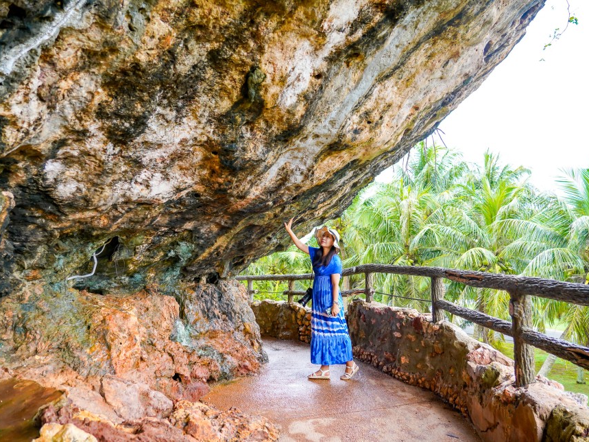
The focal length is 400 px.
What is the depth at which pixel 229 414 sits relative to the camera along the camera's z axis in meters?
3.06

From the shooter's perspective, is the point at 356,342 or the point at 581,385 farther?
the point at 581,385

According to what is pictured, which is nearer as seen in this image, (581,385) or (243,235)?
(243,235)

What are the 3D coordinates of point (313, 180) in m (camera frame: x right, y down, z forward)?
(0.18, -0.40, 3.92)

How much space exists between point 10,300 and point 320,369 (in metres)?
3.33

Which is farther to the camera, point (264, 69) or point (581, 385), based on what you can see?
point (581, 385)

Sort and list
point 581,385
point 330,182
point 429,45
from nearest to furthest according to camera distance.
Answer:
point 429,45
point 330,182
point 581,385

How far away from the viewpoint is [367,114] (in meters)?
3.40

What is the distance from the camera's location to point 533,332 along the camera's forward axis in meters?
3.01

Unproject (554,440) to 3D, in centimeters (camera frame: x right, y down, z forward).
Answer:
(161, 136, 248)

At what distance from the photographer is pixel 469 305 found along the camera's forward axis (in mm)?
17068

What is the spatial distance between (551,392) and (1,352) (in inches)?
155

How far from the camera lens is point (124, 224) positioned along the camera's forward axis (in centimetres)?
341

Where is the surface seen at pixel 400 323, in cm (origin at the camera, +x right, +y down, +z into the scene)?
(133, 129, 500)

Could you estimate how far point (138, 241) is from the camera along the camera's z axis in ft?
12.8

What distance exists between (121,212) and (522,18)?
13.6 ft

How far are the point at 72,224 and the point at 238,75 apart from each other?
1.73 metres

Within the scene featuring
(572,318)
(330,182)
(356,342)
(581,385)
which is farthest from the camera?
(581,385)

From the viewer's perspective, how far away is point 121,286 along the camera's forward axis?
4.33 m

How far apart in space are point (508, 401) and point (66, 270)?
377 centimetres

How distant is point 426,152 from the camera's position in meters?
4.96

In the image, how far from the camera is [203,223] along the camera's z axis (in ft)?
13.4

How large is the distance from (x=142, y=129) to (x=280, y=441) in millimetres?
2573
